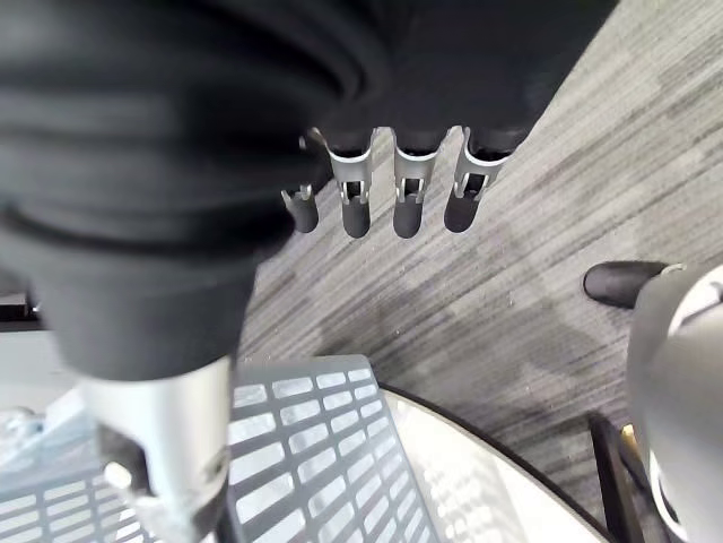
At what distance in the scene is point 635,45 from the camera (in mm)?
541

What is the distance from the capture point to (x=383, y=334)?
73.8cm

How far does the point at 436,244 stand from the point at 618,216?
292 millimetres

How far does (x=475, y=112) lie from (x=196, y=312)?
75 millimetres

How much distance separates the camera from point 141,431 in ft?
0.209

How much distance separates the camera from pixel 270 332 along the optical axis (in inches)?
36.03

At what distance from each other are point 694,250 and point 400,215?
58.0 cm

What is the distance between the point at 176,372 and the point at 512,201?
0.657m

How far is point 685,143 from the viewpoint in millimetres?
508

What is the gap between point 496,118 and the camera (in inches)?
3.22

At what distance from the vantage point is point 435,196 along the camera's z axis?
67.7cm

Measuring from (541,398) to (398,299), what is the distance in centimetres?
31.3

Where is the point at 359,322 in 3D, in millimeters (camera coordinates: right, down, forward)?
(17, 86, 769)

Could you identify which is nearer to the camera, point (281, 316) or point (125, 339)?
point (125, 339)

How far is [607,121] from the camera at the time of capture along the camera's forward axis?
1.822 ft

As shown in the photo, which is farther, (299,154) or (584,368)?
(584,368)

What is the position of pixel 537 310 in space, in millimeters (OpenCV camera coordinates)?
(321, 45, 593)

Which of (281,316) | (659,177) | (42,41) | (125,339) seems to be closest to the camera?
(42,41)

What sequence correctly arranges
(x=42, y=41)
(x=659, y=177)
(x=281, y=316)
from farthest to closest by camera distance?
(x=281, y=316) > (x=659, y=177) > (x=42, y=41)

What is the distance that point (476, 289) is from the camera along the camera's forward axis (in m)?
0.641

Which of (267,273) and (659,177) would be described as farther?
(267,273)

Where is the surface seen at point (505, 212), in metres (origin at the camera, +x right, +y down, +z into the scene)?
(0.277, -0.131, 0.617)

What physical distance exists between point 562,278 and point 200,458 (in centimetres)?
63.6
